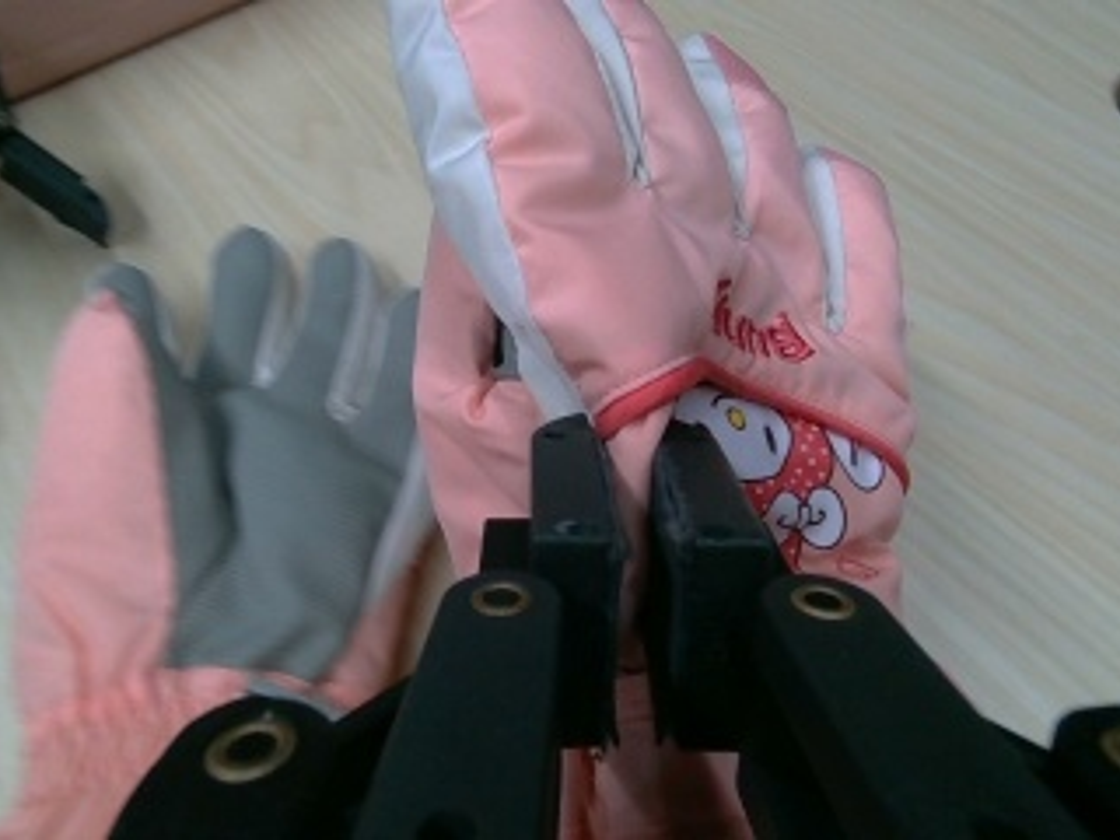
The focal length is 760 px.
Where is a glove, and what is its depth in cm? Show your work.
Pixel: (229, 519)
Endpoints: (27, 522), (414, 563)
Size in the image = √((414 − 27)² + (563 − 522)²) = 389 px
True size ≈ 9.7 cm
Distance = focal length × true size ÷ size in the image = 760 × 9.7 ÷ 389 = 19.0 cm
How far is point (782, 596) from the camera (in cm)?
6.8
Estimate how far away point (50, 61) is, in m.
0.332
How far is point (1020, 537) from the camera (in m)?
0.213
